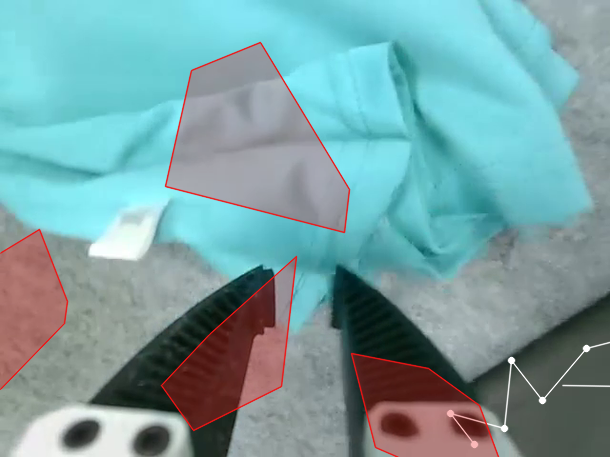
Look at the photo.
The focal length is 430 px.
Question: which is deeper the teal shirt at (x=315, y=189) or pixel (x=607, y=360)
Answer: pixel (x=607, y=360)

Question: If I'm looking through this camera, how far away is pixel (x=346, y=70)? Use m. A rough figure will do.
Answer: 0.14

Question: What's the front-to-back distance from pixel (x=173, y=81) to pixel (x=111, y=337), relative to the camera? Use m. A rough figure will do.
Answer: 0.05

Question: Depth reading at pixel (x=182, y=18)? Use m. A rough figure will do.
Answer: 0.14

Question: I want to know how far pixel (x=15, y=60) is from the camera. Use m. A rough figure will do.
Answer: 0.15

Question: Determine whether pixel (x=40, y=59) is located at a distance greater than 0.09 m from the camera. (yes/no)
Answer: Yes.

